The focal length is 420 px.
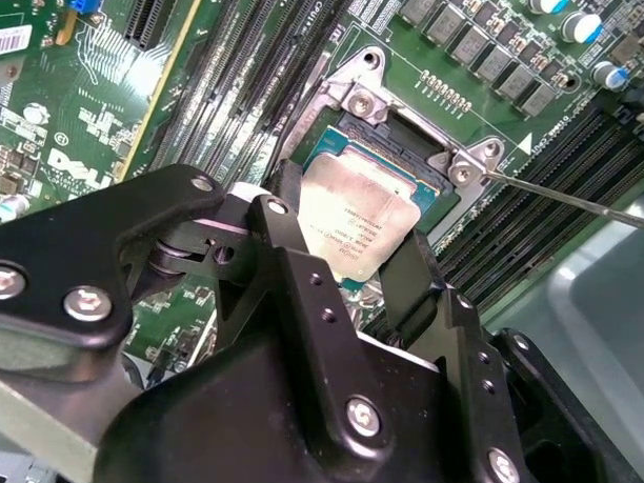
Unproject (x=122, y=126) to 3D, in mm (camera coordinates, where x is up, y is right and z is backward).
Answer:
(44, -76, -157)

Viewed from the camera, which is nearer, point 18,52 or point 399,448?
point 399,448

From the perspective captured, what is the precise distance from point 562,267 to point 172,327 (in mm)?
189

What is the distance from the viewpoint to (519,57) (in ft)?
0.46

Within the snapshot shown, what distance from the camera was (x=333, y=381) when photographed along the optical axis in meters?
0.06

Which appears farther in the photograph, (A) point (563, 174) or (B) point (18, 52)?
(A) point (563, 174)

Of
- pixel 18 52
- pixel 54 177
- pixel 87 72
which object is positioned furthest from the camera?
pixel 54 177

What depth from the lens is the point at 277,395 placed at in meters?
0.07

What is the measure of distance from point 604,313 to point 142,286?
16.6 cm

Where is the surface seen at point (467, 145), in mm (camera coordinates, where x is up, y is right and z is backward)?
(36, 55, -158)

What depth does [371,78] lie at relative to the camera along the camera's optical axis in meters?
0.14

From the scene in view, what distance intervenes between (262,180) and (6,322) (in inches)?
4.71

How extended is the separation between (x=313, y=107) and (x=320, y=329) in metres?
0.10

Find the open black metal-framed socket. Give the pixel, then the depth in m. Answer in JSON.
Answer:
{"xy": [398, 131], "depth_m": 0.155}

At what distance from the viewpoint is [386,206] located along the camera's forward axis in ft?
0.47

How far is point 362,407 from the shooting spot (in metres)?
0.06

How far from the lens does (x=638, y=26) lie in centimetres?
13.5

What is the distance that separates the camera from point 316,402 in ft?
0.20
